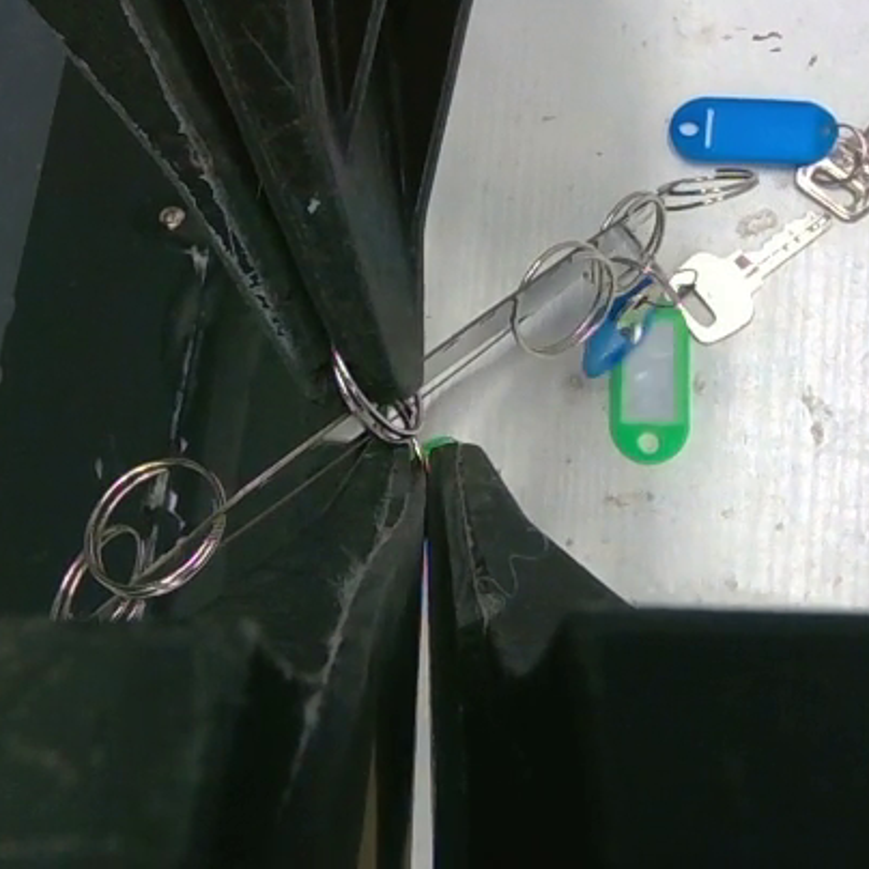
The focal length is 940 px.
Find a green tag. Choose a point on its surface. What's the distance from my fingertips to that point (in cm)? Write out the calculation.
Where the fingertips would meet: at (423, 466), depth ≈ 14.9 cm
Green tag: at (648, 383), depth ≈ 27.4 cm
Ahead = object depth - fingertip depth = 27.4 - 14.9 = 12.5 cm
Right of the fingertips ≈ 6.3 cm
Down from the fingertips ≈ -0.9 cm
Straight-line distance = √(ahead² + right² + down²) = √(12.5² + 6.3² + (-0.9)²) = 14.0 cm
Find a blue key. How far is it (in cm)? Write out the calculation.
Pixel: (732, 132)
Opposite edges: (669, 129), (835, 134)
Size in pixels = √((835 - 669)² + (134 - 129)²) = 166 px
Physical size ≈ 4.8 cm
Distance = focal length × physical size / size in pixels = 940 × 4.8 / 166 = 27.2 cm
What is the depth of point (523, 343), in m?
0.284
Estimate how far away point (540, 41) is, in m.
0.308
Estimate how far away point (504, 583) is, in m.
0.088
